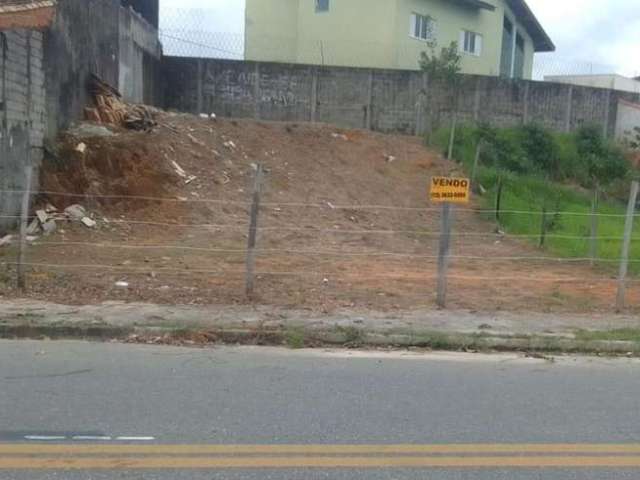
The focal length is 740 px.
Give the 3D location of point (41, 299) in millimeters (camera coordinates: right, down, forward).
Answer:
(-3497, 747, 9312)

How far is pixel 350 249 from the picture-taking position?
597 inches

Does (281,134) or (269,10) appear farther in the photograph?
(269,10)

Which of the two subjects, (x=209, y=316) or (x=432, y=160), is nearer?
(x=209, y=316)

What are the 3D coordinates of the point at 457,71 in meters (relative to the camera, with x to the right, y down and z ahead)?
(4.84, -5.93, 26.09)

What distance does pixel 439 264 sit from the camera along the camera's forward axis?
973 centimetres

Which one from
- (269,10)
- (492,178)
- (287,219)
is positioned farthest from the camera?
(269,10)

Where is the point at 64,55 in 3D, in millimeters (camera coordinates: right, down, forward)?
(-5604, -4047, 16266)

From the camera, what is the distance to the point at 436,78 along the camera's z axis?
2598 centimetres

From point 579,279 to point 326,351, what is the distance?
6.48 m

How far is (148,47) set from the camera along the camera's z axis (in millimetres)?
23938

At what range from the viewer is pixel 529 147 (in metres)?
25.8

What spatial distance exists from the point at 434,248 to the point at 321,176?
511cm

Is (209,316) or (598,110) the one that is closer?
(209,316)

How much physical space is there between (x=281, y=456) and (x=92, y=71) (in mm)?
15871

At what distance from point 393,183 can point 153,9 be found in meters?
11.6

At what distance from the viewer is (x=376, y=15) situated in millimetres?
31047

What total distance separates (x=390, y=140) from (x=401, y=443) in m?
20.1

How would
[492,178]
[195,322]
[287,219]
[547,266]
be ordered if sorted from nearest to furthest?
[195,322] < [547,266] < [287,219] < [492,178]

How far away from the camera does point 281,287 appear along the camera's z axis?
35.0 ft

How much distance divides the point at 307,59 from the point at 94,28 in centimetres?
1486

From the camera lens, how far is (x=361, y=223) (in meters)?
17.9

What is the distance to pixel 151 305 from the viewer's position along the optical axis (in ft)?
30.2
